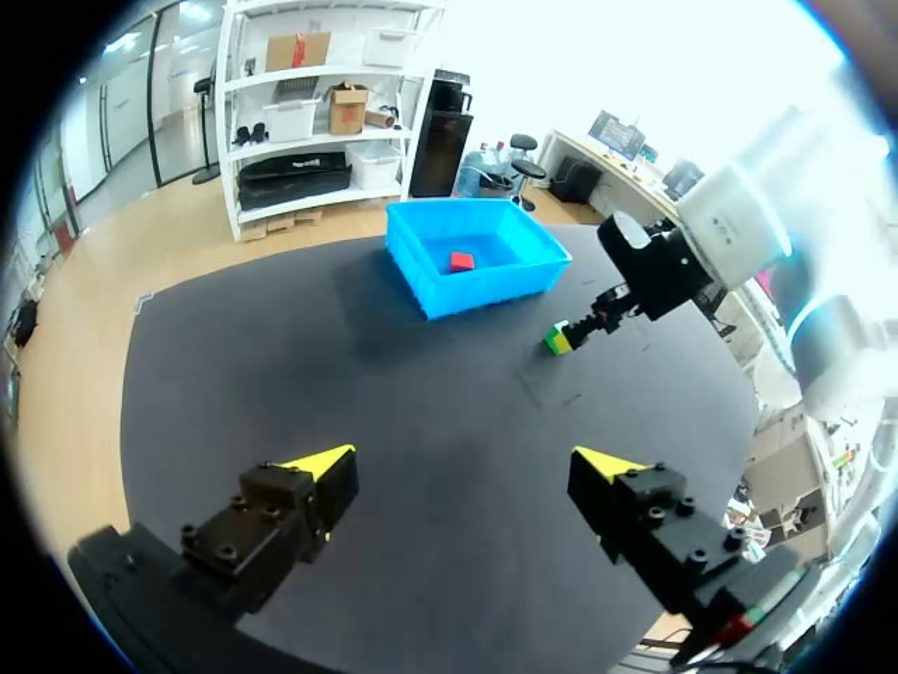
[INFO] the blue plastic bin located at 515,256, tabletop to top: 2.9 inches
